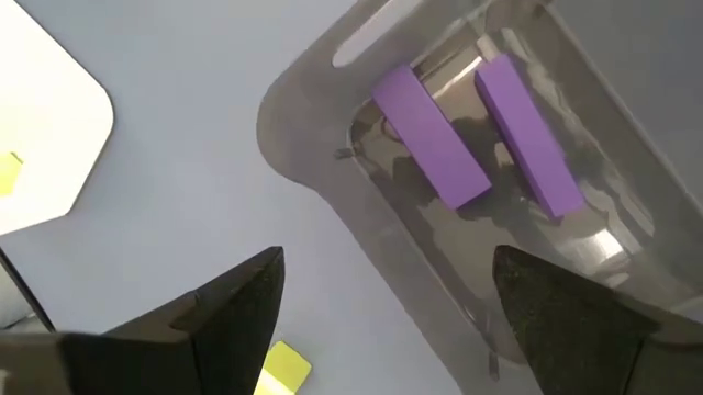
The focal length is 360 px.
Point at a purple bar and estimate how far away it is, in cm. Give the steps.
Position in the image: (443, 157)
Opposite edges: (386, 75), (471, 198)
Apparent span = √((471 - 386)² + (198 - 75)²) = 150 px
True span ≈ 7.6 cm
Depth = focal length × true span / apparent span = 360 × 7.6 / 150 = 18.2 cm
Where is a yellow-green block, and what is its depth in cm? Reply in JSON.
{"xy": [11, 164], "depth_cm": 28.8}
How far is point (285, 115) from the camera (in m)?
0.145
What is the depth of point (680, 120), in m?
0.164
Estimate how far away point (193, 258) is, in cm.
26.1
